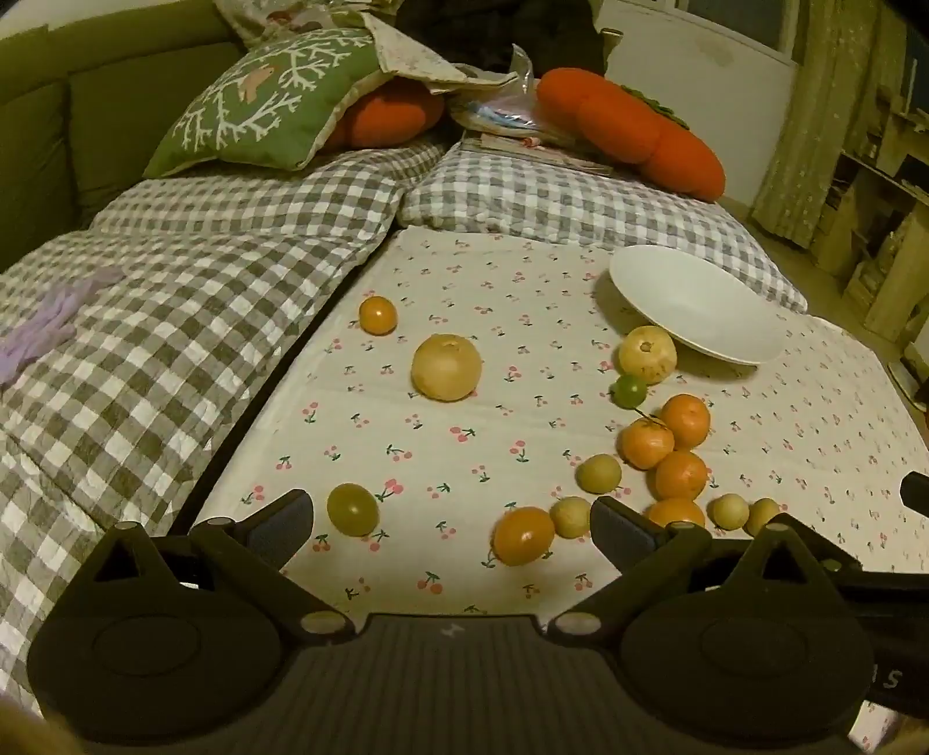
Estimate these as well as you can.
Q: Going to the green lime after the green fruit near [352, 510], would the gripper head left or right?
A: Right
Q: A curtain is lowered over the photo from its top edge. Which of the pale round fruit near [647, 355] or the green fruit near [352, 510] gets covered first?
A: The pale round fruit
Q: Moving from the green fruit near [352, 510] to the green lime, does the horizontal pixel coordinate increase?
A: Yes
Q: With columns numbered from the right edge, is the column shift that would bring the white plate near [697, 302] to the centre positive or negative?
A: Positive
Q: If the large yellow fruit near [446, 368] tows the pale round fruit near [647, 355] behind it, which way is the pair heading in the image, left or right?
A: Left
